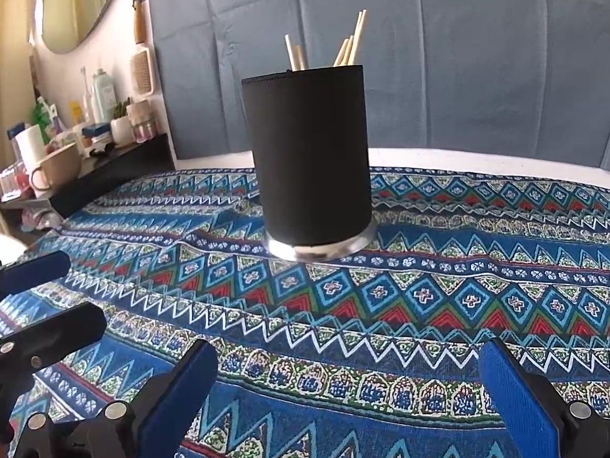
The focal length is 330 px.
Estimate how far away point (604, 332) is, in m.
0.184
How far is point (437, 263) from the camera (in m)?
0.277
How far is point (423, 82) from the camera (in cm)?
47.5
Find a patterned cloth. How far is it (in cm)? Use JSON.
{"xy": [349, 443], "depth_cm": 14.9}
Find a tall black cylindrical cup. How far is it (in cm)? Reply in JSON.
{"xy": [305, 119], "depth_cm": 23.5}
